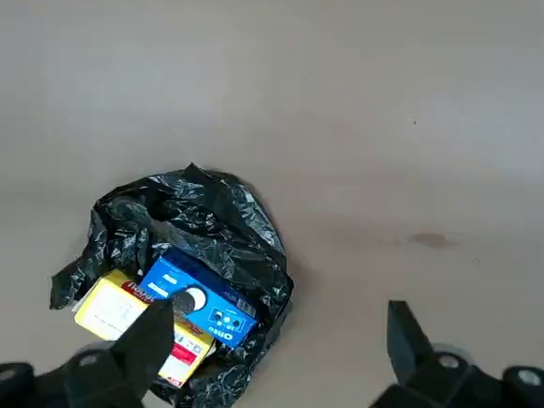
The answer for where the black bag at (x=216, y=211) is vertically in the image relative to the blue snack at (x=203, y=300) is up.
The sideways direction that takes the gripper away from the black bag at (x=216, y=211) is right.
